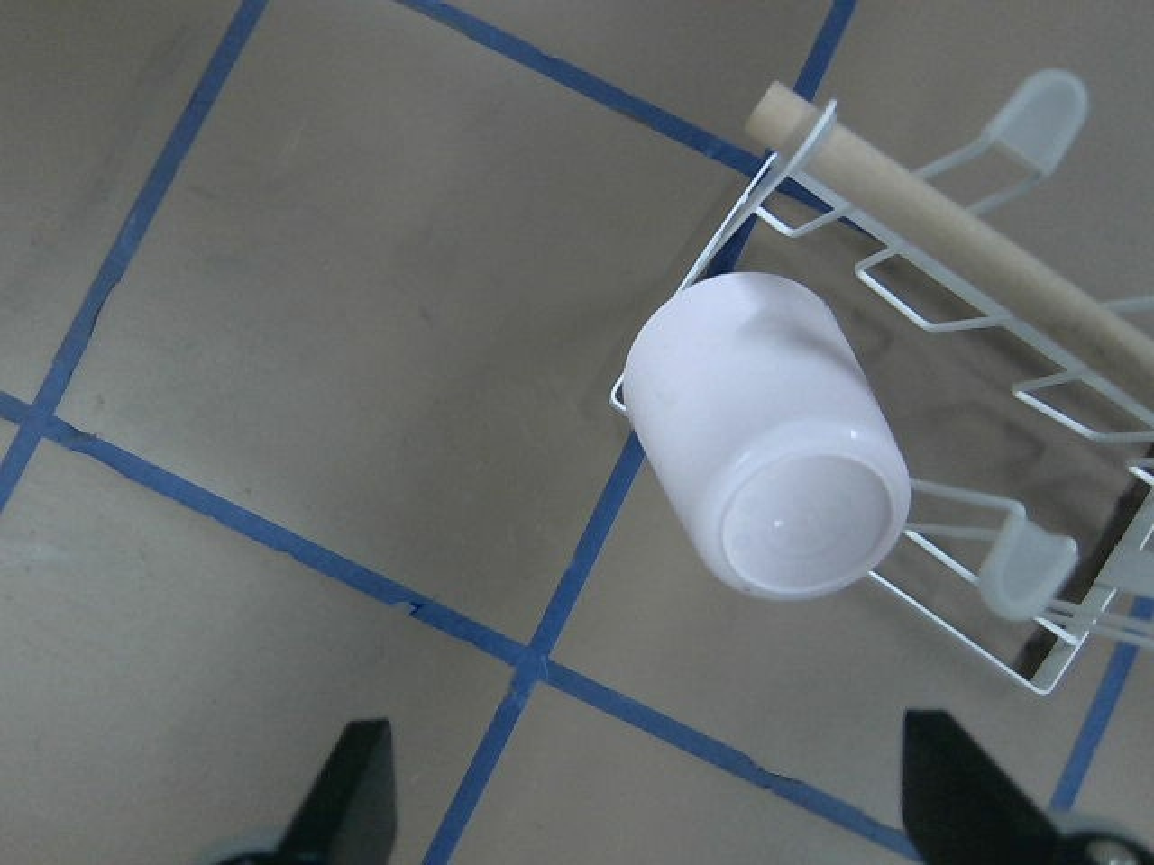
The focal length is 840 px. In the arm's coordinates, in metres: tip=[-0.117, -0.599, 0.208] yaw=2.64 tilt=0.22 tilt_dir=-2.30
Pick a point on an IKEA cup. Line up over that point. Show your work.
IKEA cup: pixel (763, 431)
Where the gripper would land: (588, 611)
Gap right in the picture: about 0.038 m
Gap up in the picture: about 0.062 m
Picture right, in the arm's axes = (cos(yaw), sin(yaw)) = (cos(2.64), sin(2.64)) = (-0.877, 0.481)
Picture up, in the arm's axes = (-sin(yaw), cos(yaw)) = (-0.481, -0.877)
Move = gap right * picture right + gap up * picture up = 0.038 * (-0.877, 0.481) + 0.062 * (-0.481, -0.877) = (-0.063, -0.036) m
Goal = tip + move = (-0.117, -0.599) + (-0.063, -0.036) = (-0.180, -0.635) m
Distance to move = sqrt((-0.063)^2 + (-0.036)^2) = 0.073 m
Lined up before the move (within 0.02 m)? 0.073 >= 0.02, so no
